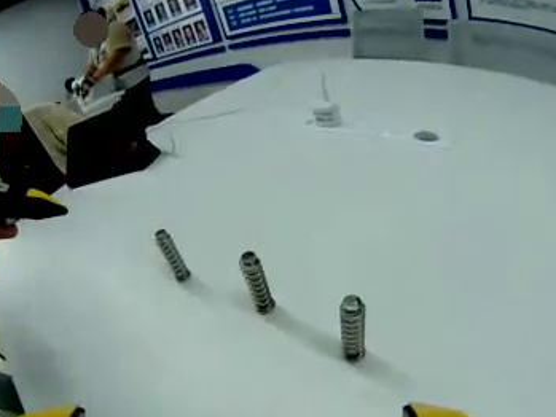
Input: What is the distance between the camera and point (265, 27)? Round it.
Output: It's 2.44 metres away.
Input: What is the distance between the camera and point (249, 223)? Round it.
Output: It's 0.37 metres away.
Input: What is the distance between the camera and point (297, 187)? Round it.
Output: It's 0.42 metres away.
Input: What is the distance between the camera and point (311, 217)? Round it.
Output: It's 0.36 metres away.
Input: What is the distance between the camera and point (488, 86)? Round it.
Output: It's 0.66 metres away.
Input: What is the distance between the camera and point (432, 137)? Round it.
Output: It's 0.47 metres away.
